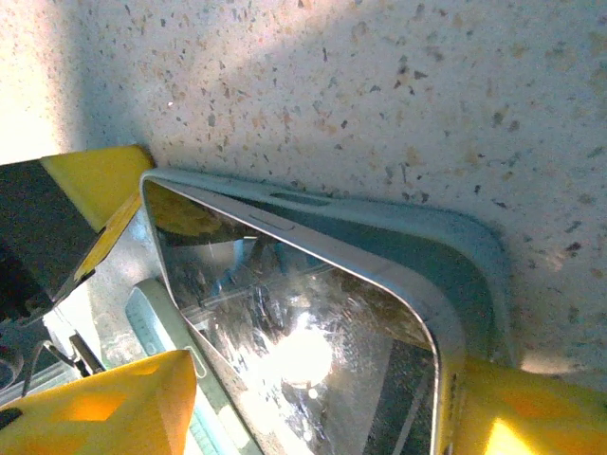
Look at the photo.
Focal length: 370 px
**Would you say the pale teal phone case @ 455,251 lies more than 14 cm from where the camera is? (yes/no)**
No.

**Estimate how far point 129,29 lies from the pale teal phone case @ 455,251 in the physical scene. I need it in cm.**
The distance is about 15.1 cm.

**Let me know the depth of point 587,174. I need it in cm.**
It's about 6.4 cm away.

